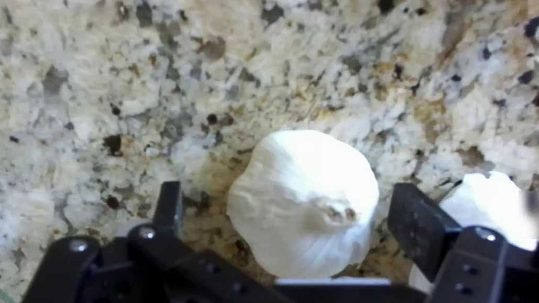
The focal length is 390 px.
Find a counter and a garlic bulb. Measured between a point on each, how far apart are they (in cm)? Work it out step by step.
Counter: pixel (34, 101), depth ≈ 16.9 cm
Garlic bulb: pixel (302, 204), depth ≈ 13.4 cm
Difference across the image ≈ 11.7 cm
Depth difference = 16.9 - 13.4 = 3.5 cm
Straight-line distance = sqrt(difference across the image^2 + depth difference^2) = sqrt(11.7^2 + 3.5^2) = 12.2 cm
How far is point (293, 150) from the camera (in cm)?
14.1
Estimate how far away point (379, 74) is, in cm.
16.0
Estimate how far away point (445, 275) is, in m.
0.090
